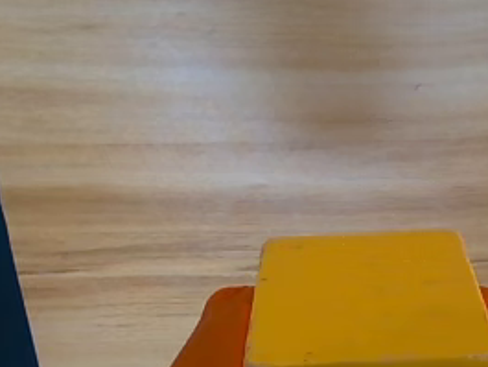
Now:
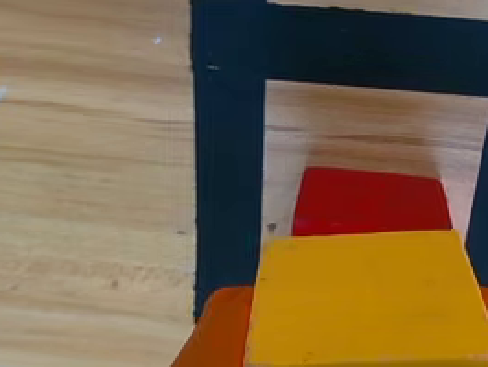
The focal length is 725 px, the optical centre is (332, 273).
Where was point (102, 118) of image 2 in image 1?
out of view
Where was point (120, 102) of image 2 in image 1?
out of view
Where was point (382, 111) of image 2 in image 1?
out of view
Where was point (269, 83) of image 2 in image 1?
out of view
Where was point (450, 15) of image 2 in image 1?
out of view
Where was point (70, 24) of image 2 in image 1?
out of view
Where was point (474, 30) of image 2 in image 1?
out of view
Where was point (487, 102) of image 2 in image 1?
out of view
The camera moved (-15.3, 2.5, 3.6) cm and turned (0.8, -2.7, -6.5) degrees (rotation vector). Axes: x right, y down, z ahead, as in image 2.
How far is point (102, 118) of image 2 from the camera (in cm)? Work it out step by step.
Match in image 1: out of view, so can't triangulate
Estimated depth ≈ 20.4 cm
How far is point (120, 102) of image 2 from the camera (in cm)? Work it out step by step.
Match in image 1: out of view, so can't triangulate
Estimated depth ≈ 20.2 cm
